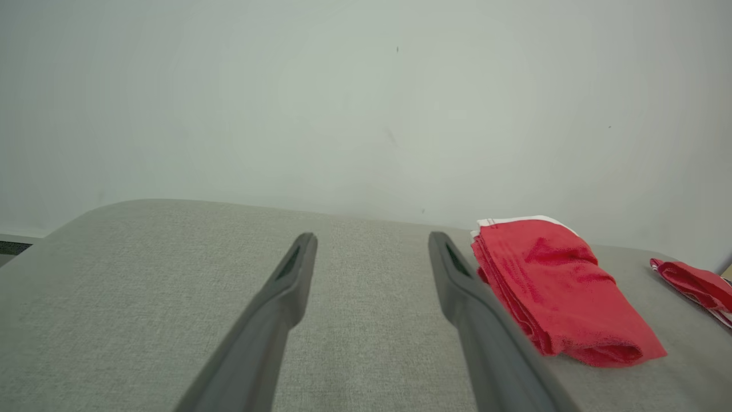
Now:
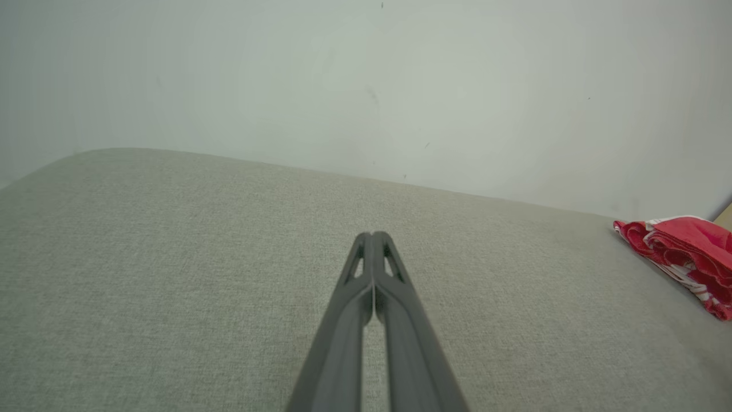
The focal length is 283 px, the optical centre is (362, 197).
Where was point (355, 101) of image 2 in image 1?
[372, 139]
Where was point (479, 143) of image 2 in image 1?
[499, 176]
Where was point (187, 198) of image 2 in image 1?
[209, 259]
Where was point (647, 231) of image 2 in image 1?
[684, 273]
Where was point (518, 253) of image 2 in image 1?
hidden
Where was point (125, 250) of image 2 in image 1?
[148, 326]
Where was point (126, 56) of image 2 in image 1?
[149, 105]
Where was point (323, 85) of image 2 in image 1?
[339, 125]
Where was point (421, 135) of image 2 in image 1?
[438, 170]
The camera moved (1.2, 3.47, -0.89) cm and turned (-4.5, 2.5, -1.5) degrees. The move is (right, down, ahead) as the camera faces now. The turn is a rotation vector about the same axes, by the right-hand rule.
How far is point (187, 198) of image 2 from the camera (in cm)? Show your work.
Same point in image 1: (209, 259)
Lens distortion: small
With the camera's turn undone = (209, 259) rotated by (4.5, -2.5, 1.5) degrees = (194, 233)
Parallax in y = 233 - 198 = 35 px
Pixels from centre = 233 - 197 = 36 px
Depth = (focal length × move down - pixels from centre × move ahead) / parallax = (283 × 3.47 - 36 × (-0.89)) / 35 = (982.01 - (-32.04)) / 35 = 1014.05 / 35 = 29.0 cm
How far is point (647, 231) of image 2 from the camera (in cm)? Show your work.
Same point in image 1: (684, 273)
Lens distortion: too large to triangulate
Depth ≈ 39.1 cm
